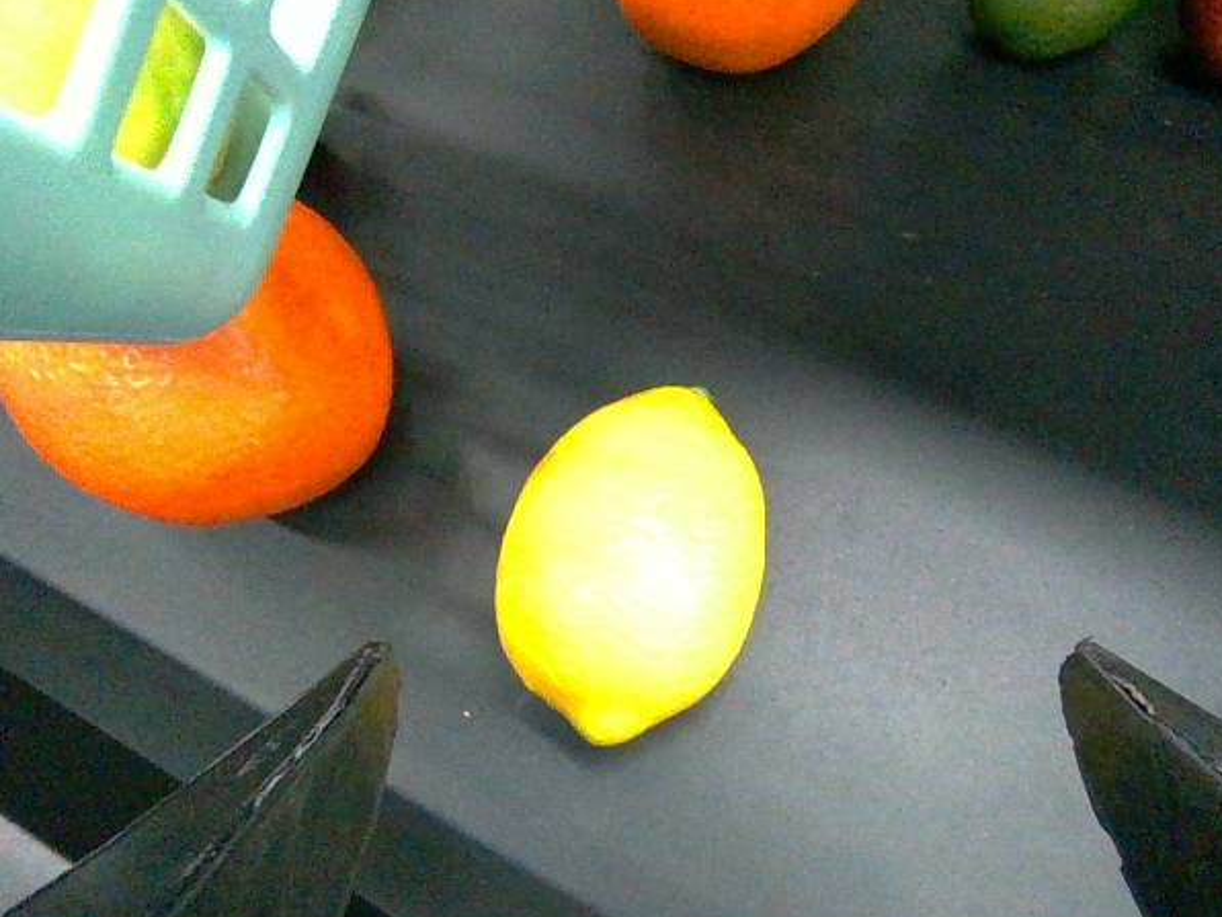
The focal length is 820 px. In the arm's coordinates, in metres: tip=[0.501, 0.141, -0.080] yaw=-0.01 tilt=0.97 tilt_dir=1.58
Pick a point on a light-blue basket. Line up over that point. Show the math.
Light-blue basket: pixel (119, 249)
Where the gripper would land: (692, 784)
Gap right in the picture ~ -0.068 m
Gap up in the picture ~ 0.040 m
Picture right, in the arm's axes = (cos(yaw), sin(yaw)) = (cos(-0.01), sin(-0.01)) = (1.000, -0.010)
Picture up, in the arm's axes = (-sin(yaw), cos(yaw)) = (0.010, 1.000)
Move = gap right * picture right + gap up * picture up = -0.068 * (1.000, -0.010) + 0.040 * (0.010, 1.000) = (-0.068, 0.041) m
Goal = tip + move = (0.501, 0.141) + (-0.068, 0.041) = (0.433, 0.182) m
Length of the move = sqrt((-0.068)**2 + 0.041**2) = 0.079 m
Lined up before the move (within 0.02 m)? 0.079 >= 0.02, so no
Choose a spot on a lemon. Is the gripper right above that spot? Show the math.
Lemon: pixel (630, 571)
Where the gripper would land: (692, 784)
Gap right in the picture ~ -0.015 m
Gap up in the picture ~ 0.038 m
Picture right, in the arm's axes = (cos(yaw), sin(yaw)) = (cos(-0.01), sin(-0.01)) = (1.000, -0.010)
Picture up, in the arm's axes = (-sin(yaw), cos(yaw)) = (0.010, 1.000)
Move = gap right * picture right + gap up * picture up = -0.015 * (1.000, -0.010) + 0.038 * (0.010, 1.000) = (-0.015, 0.038) m
Goal = tip + move = (0.501, 0.141) + (-0.015, 0.038) = (0.486, 0.179) m
Length of the move = sqrt((-0.015)**2 + 0.038**2) = 0.041 m
Lined up (within 0.02 m)? 0.041 >= 0.02, so no
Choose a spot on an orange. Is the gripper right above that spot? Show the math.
Orange: pixel (238, 423)
Where the gripper would land: (692, 784)
Gap right in the picture ~ -0.105 m
Gap up in the picture ~ 0.070 m
Picture right, in the arm's axes = (cos(yaw), sin(yaw)) = (cos(-0.01), sin(-0.01)) = (1.000, -0.010)
Picture up, in the arm's axes = (-sin(yaw), cos(yaw)) = (0.010, 1.000)
Move = gap right * picture right + gap up * picture up = -0.105 * (1.000, -0.010) + 0.070 * (0.010, 1.000) = (-0.104, 0.071) m
Goal = tip + move = (0.501, 0.141) + (-0.104, 0.071) = (0.397, 0.212) m
Length of the move = sqrt((-0.104)**2 + 0.071**2) = 0.126 m
Lined up (within 0.02 m)? 0.126 >= 0.02, so no
